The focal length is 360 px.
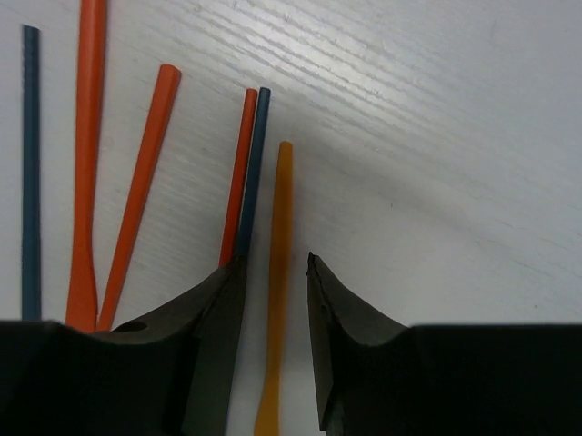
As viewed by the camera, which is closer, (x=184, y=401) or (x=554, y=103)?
(x=184, y=401)

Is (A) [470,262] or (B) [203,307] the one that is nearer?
(B) [203,307]

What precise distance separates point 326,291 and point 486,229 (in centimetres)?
9.6

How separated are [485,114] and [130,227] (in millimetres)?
155

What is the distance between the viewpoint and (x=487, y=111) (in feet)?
0.47

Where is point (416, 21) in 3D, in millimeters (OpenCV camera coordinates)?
(47, -76, 132)

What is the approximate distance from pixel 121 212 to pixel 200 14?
85 mm

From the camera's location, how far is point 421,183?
15.0 cm

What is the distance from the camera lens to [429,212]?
154 mm

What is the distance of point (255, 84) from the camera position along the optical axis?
5.42 inches

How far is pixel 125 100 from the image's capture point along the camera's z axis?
13.9 centimetres

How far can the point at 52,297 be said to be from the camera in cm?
16.5

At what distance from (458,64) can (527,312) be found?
12.0 cm

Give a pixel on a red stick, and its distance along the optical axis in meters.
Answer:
(239,173), 0.147 meters

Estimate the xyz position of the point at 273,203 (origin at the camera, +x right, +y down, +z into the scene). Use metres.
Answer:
(-0.008, -0.008, 0.152)

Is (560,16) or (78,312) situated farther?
(78,312)

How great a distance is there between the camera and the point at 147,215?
0.15 metres

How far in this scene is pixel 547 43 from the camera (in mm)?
135
